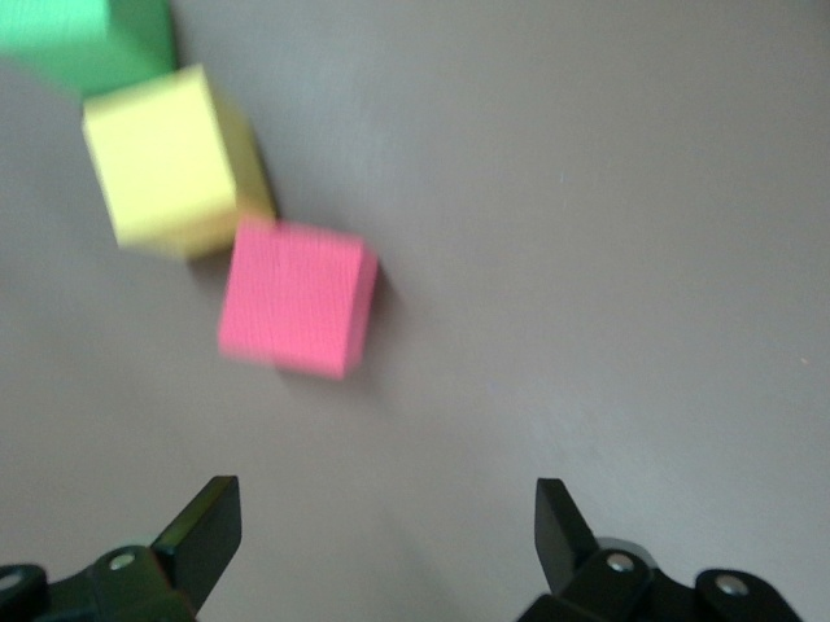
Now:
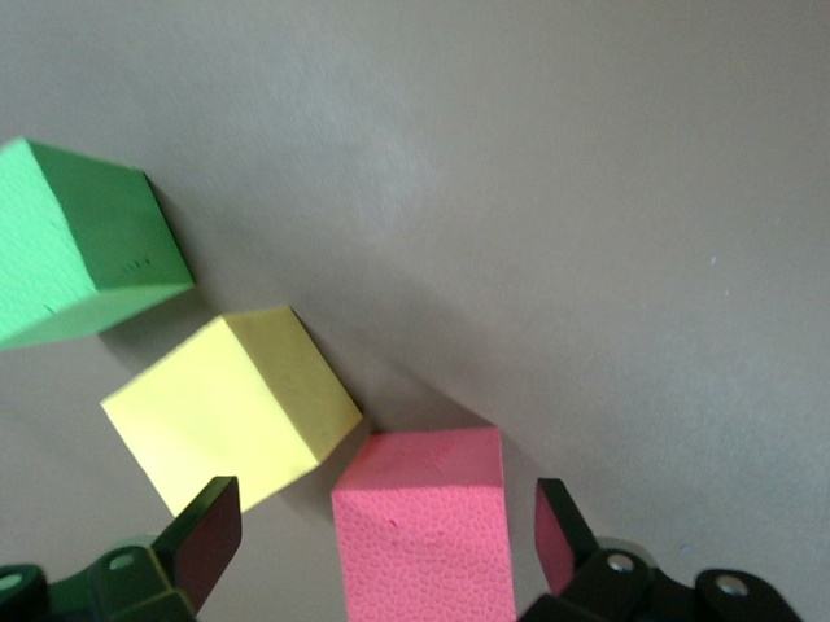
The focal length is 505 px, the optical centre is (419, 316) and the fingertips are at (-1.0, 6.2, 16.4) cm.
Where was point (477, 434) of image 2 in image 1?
[351, 236]
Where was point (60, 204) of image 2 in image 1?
out of view
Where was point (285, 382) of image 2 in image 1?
[232, 148]
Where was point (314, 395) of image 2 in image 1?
[248, 176]
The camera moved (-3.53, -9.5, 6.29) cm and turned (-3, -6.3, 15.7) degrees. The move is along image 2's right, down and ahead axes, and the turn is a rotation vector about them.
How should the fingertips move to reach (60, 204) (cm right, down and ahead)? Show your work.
Match in image 1: out of view, so can't triangulate
Depth ≈ 17.8 cm
Right of the camera ≈ -12.8 cm
Down from the camera ≈ -4.0 cm
Offset = (right, down, depth) - fingertips = (-12.8, -4.0, 17.8) - (-1.0, 6.2, 16.4) = (-11.8, -10.2, 1.4) cm
Is that point where the fingertips would close? no
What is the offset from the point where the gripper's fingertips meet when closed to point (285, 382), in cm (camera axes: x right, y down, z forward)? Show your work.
Match in image 1: (232, 148)
Lens distortion: small
Without the rotation = (232, 148) rotated by (3, 6.3, -15.7) degrees = (249, 174)
Parallax in y = 174 - 382 = -208 px
Pixels from centre = 174 - 316 = -142 px
Depth = (focal length · move down - pixels from centre · move ahead) / parallax = (505 · (-9.5) - (-142) · 6.29) / (-208) = (-4797.5 - (-893.18)) / (-208) = -3904.32 / (-208) = 18.8 cm
Right of the camera = (x - centre x) · depth / focal length = (285 - 419) · 18.8 / 505 = -5.0 cm
Down from the camera = (y - centre y) · depth / focal length = (382 - 316) · 18.8 / 505 = 2.5 cm
Offset = (right, down, depth) - fingertips = (-5.0, 2.5, 18.8) - (-1.0, 6.2, 16.4) = (-4.0, -3.7, 2.4) cm
Is that point where the fingertips would close? no
